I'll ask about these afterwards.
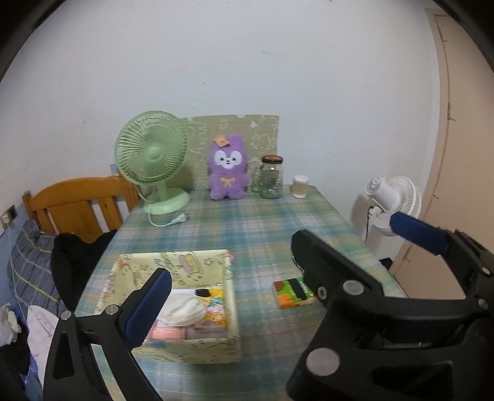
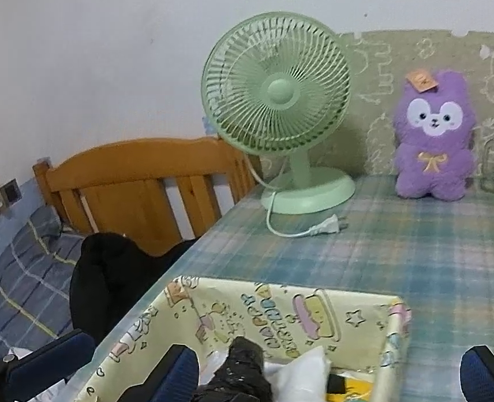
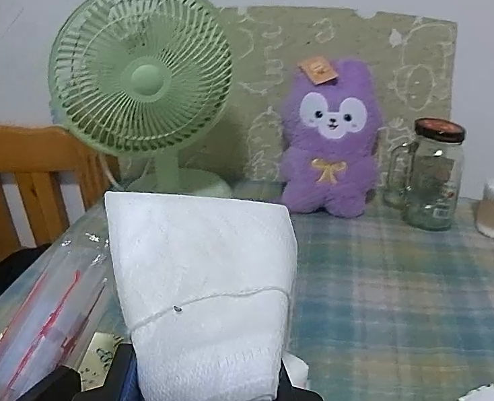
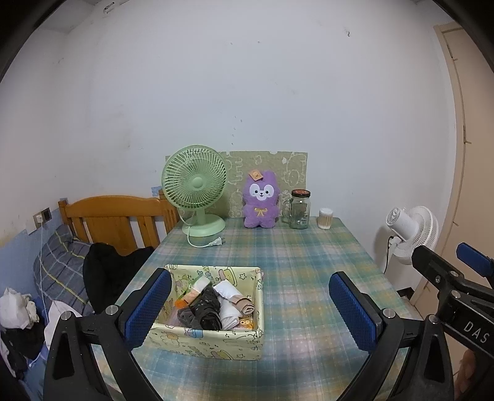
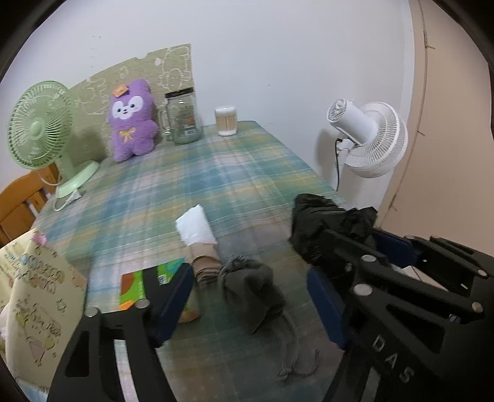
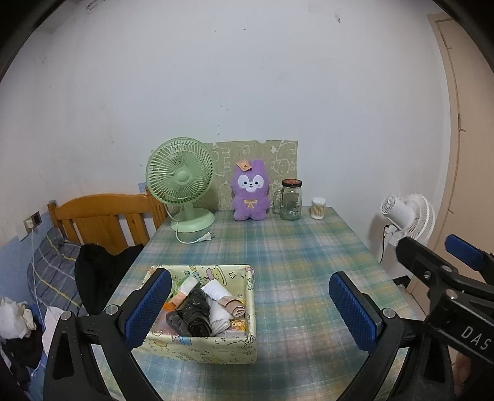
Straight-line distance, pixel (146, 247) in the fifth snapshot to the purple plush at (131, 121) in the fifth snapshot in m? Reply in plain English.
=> ~0.362m
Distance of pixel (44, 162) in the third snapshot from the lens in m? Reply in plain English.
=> About 0.724m from the camera.
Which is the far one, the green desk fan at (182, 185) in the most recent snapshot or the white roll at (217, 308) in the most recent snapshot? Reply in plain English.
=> The green desk fan is farther.
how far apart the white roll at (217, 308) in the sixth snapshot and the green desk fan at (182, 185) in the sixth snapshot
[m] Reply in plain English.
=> My estimate is 0.381m.
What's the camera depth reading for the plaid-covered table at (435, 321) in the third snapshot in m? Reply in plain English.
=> It's roughly 0.380m from the lens.
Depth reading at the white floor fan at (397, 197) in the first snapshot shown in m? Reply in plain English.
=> Around 0.637m.
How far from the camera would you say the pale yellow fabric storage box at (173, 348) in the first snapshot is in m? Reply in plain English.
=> The camera is 0.168m from the pale yellow fabric storage box at (173, 348) in the first snapshot.
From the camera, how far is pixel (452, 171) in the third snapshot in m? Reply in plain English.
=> About 0.504m.
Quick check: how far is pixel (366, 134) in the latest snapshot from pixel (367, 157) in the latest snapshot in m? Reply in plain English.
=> roughly 0.105m
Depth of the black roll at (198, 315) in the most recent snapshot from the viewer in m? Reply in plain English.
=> Roughly 0.237m.
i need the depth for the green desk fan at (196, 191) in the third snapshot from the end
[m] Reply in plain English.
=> Approximately 0.575m.
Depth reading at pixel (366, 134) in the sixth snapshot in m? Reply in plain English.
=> 0.663m from the camera.
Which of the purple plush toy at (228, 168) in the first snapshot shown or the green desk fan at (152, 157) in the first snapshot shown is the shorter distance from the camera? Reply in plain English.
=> The green desk fan is nearer.
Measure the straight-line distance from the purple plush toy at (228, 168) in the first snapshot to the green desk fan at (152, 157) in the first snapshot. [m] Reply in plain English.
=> Best guess: 0.252m.
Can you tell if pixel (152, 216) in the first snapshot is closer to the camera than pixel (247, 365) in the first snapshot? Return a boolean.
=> false
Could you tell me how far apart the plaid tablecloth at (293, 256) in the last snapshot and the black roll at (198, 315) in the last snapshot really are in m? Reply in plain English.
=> It comes to 0.331m.
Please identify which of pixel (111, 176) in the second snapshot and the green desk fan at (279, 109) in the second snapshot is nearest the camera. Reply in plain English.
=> The green desk fan at (279, 109) in the second snapshot is nearer the lens.
